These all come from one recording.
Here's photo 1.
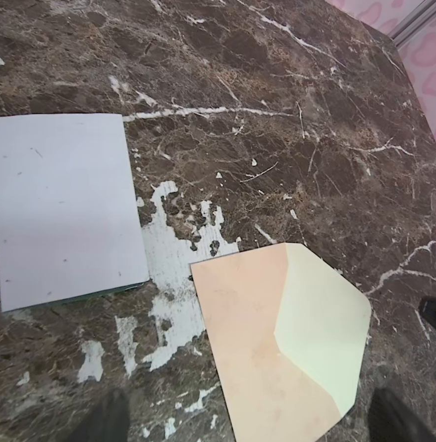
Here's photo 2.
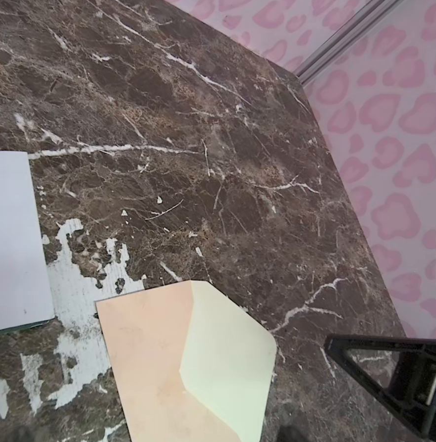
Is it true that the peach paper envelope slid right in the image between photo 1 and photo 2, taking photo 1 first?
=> No
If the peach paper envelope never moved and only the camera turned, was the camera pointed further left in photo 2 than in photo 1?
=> No
